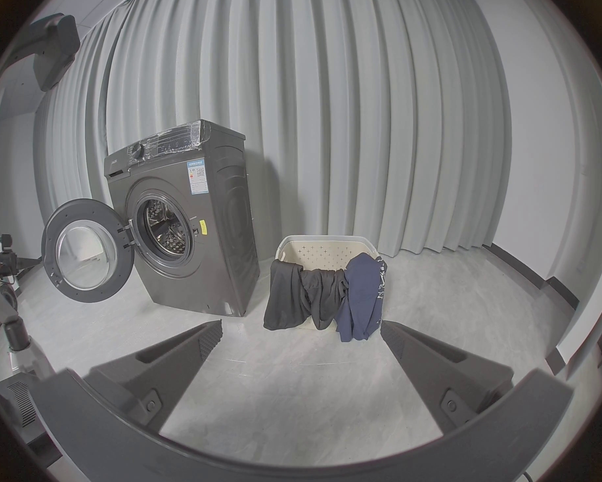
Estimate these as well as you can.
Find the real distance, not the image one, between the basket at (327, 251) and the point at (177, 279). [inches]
28.0
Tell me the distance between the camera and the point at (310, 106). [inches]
31.8
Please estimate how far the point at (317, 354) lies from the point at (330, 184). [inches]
36.3
